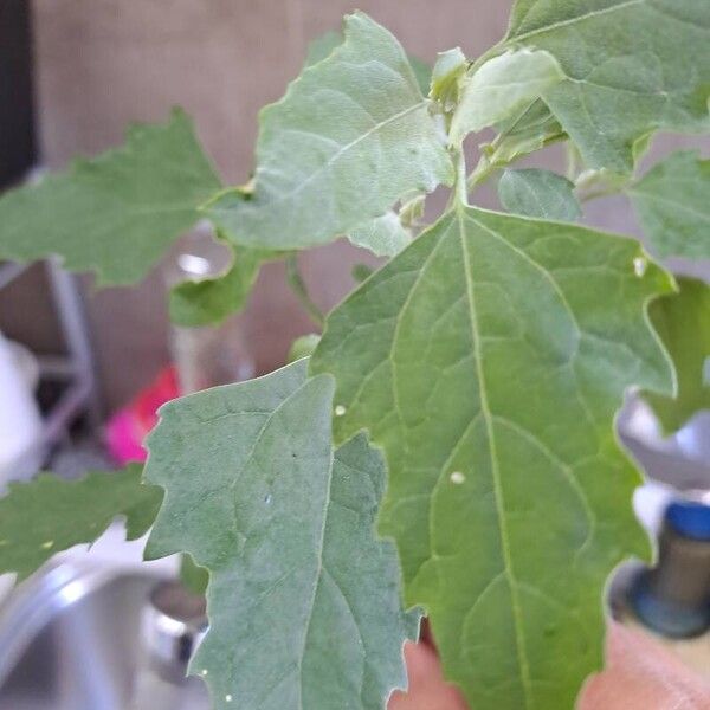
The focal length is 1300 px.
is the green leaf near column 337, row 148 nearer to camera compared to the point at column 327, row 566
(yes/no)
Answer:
Yes
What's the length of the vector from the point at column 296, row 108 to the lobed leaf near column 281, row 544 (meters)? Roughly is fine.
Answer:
I'd say 0.08 meters.
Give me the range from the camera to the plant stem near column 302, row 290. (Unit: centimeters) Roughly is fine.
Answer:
Roughly 31 centimeters from the viewpoint.
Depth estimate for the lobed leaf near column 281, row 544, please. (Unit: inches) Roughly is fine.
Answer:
Roughly 9 inches.
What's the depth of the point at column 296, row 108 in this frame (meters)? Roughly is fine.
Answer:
That's 0.20 meters.
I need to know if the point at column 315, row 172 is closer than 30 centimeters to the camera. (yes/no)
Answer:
Yes
